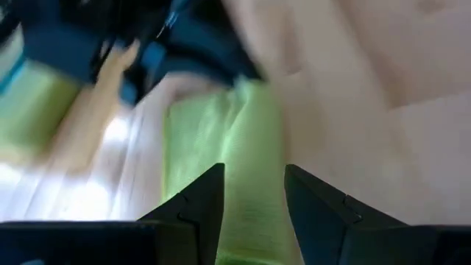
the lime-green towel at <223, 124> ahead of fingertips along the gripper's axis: 89 millimetres.
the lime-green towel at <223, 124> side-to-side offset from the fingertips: 22 millimetres left.
